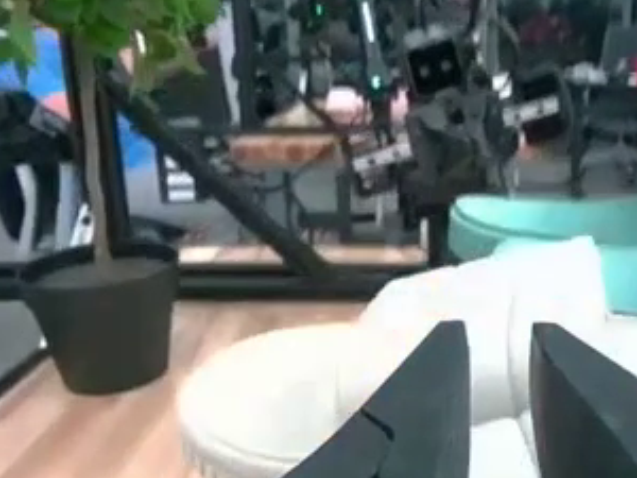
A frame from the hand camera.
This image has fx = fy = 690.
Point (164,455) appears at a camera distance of 0.504 m.
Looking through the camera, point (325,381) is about 0.220 m away.
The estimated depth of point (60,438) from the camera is 0.535 m.
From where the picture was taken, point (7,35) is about 0.477 m away.
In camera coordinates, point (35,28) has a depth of 0.468 m.
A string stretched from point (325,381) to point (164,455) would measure 0.320 m.
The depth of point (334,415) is 0.203 m.
